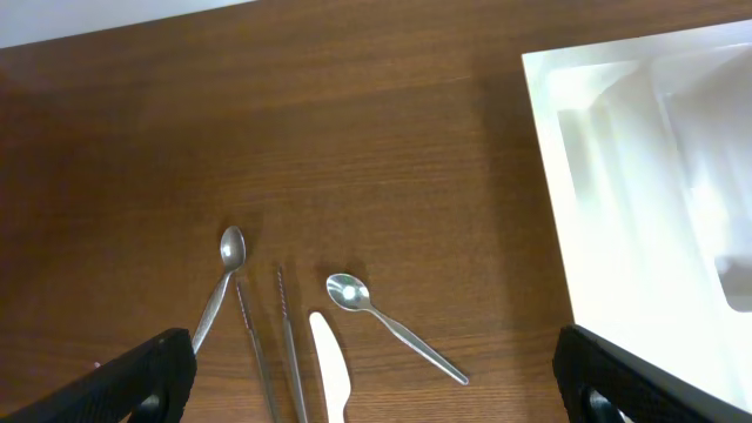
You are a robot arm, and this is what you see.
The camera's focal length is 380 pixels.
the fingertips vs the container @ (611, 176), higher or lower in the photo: lower
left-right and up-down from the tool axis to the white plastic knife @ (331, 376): 3.9cm to the left, 19.3cm down
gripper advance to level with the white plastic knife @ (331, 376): 15.7cm
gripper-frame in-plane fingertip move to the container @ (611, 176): 20.1cm to the right, 4.4cm down
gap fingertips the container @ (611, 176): 31.4cm
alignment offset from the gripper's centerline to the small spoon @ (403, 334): 2.2cm to the right, 16.1cm down
